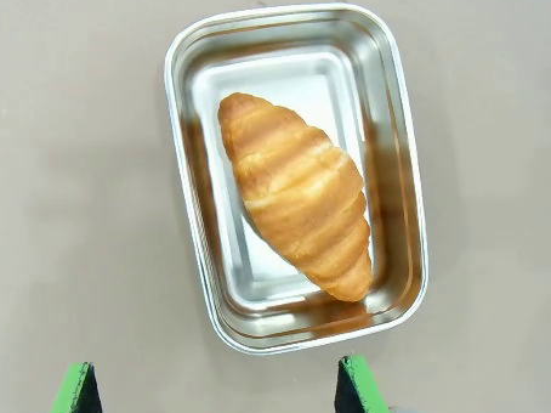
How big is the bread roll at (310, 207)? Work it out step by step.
Actual size ≈ 14.4 cm
Opposite edges: (255, 96), (357, 300)
Apparent size = √((357 − 255)² + (300 − 96)²) = 228 px
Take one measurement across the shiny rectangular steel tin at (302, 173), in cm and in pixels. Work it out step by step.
Actual size ≈ 13.9 cm
Opposite edges: (184, 194), (415, 155)
Apparent size = √((415 − 184)² + (194 − 155)²) = 234 px
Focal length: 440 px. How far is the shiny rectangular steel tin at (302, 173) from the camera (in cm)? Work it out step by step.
Depth = focal length × actual size ÷ apparent size = 440 × 13.9 ÷ 234 = 26.1 cm
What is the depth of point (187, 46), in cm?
24.2
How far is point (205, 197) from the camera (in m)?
0.28
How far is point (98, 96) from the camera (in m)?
0.27
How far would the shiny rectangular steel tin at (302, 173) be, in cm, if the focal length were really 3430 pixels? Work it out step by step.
Depth = focal length × actual size ÷ apparent size = 3430 × 13.9 ÷ 234 = 203.7 cm
